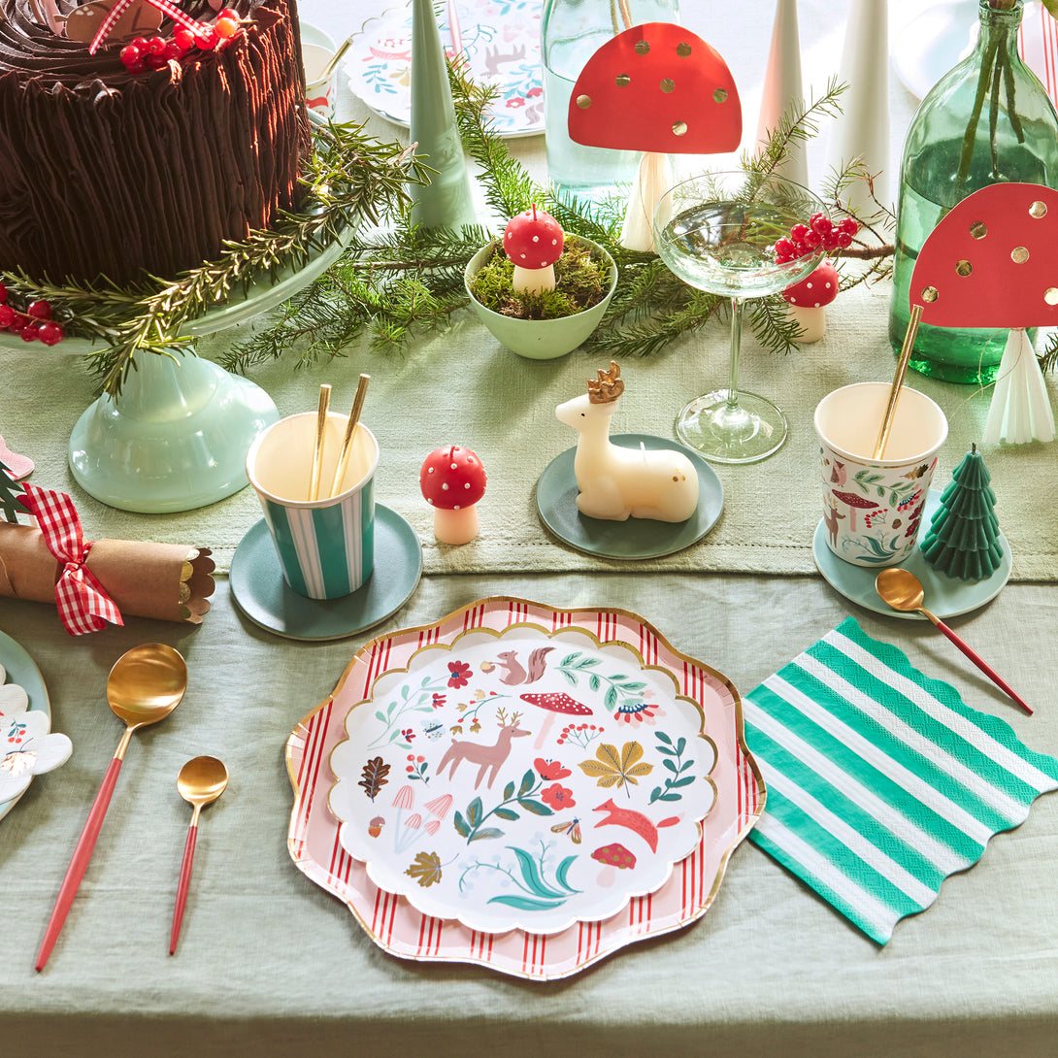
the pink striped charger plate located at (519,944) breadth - 0.25m.
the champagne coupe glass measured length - 0.19m.
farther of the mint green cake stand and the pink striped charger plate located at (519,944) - The mint green cake stand.
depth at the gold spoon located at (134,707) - 0.95m.
